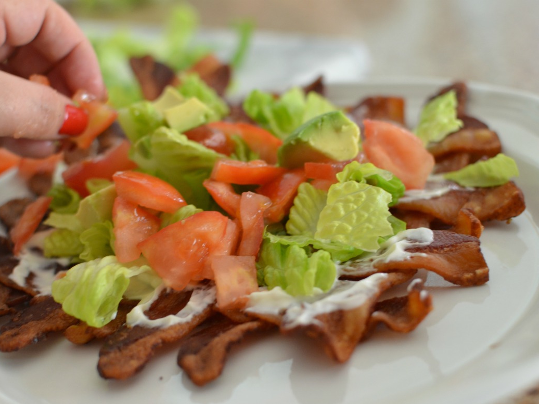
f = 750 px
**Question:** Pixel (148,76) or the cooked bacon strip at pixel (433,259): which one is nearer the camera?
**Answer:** cooked bacon strip at pixel (433,259)

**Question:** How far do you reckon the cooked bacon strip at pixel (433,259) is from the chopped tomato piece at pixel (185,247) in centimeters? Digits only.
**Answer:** 10.9

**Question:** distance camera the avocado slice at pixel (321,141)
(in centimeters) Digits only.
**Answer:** 36.4

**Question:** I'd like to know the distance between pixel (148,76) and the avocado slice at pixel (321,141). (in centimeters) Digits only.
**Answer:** 20.7

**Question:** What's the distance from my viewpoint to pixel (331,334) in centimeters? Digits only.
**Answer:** 29.9

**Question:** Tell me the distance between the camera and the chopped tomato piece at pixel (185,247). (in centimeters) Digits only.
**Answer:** 33.7

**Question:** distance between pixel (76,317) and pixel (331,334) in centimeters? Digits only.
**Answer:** 11.8

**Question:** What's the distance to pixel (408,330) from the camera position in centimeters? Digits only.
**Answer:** 29.8

